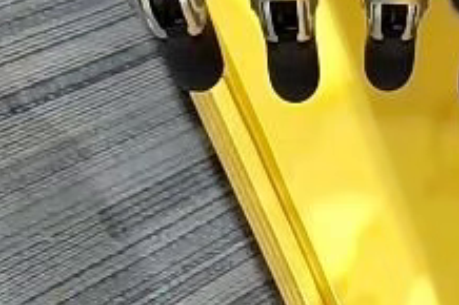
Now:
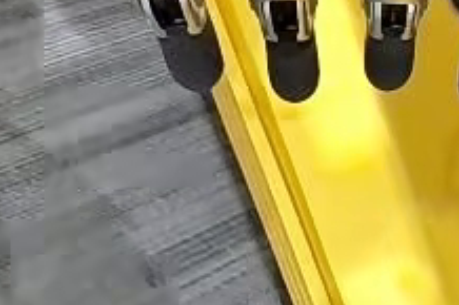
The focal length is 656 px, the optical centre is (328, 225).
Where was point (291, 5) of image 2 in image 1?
on the gripper
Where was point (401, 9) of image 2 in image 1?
on the gripper
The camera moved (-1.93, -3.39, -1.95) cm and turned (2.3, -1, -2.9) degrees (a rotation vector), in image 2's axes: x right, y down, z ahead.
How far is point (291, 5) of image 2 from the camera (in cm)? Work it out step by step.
Match in image 1: it moves with the camera, so can't triangulate
Depth by eye ≈ 16.0 cm
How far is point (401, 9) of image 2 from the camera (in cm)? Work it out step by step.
Match in image 1: it moves with the camera, so can't triangulate
Depth by eye ≈ 16.5 cm
